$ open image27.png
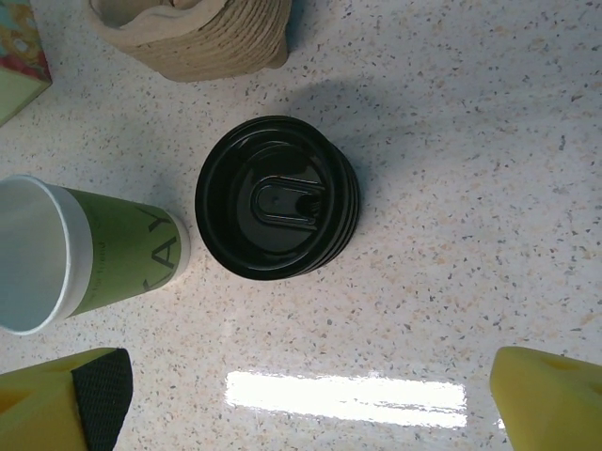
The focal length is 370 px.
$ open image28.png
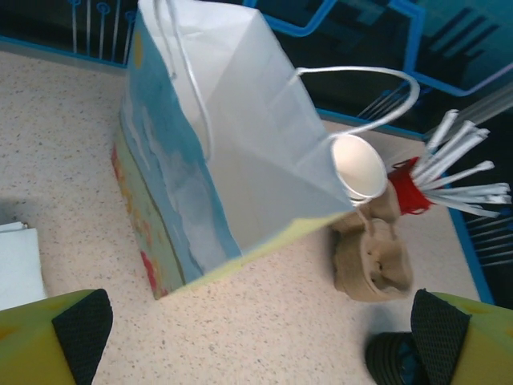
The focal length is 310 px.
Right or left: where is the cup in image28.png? right
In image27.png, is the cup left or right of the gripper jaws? left
